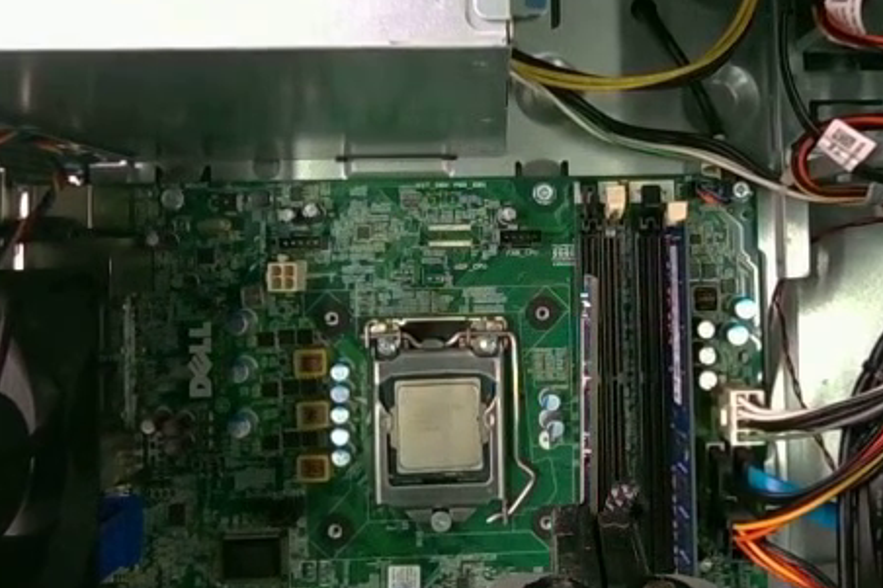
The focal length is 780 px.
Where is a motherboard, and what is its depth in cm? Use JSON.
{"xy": [374, 374], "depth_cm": 26.9}
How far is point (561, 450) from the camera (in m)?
0.277
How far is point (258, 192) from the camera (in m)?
0.275
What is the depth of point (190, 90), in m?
0.169
